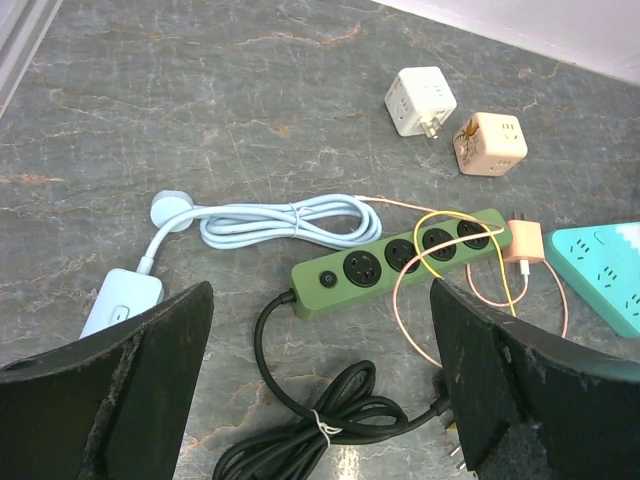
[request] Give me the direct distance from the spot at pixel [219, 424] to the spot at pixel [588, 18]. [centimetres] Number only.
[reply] 74.3
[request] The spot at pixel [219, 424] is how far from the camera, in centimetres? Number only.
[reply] 31.6
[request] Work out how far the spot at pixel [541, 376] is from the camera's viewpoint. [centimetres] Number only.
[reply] 7.3
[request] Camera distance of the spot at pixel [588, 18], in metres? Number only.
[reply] 0.592
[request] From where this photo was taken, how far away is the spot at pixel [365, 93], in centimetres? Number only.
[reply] 49.0
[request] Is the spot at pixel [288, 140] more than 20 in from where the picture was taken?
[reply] Nope.
